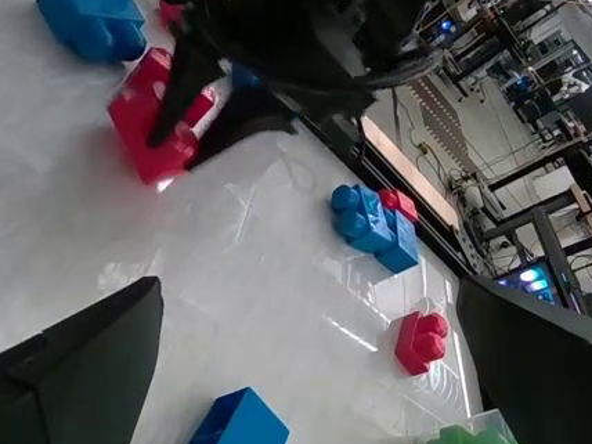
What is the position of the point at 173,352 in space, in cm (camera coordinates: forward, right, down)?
(26.9, -7.5, 8.0)

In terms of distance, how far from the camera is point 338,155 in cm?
57.9

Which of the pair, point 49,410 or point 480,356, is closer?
point 49,410

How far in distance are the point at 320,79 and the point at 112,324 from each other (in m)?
0.171

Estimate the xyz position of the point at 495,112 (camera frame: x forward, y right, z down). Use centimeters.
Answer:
(430.4, 185.1, -101.8)

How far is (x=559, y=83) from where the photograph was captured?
13.892ft

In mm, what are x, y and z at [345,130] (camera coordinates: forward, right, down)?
(577, 61, -116)

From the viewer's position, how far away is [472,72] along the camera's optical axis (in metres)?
4.447

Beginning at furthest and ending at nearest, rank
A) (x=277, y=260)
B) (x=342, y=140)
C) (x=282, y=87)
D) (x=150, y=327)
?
(x=342, y=140), (x=277, y=260), (x=282, y=87), (x=150, y=327)

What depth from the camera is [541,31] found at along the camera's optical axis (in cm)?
422.6

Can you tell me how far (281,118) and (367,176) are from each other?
0.319m

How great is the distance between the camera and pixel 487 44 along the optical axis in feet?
14.303

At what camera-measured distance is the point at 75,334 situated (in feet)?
0.233

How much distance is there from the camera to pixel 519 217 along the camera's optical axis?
3.651 metres

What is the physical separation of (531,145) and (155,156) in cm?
442.7

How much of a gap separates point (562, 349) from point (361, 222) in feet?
1.307

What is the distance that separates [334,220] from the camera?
496 mm

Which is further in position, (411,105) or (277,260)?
(411,105)

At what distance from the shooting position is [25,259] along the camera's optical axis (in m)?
0.227

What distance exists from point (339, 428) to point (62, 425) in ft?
1.059

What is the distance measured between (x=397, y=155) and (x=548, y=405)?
2.211ft

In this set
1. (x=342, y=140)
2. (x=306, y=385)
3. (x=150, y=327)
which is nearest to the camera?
(x=150, y=327)

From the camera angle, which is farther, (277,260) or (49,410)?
(277,260)
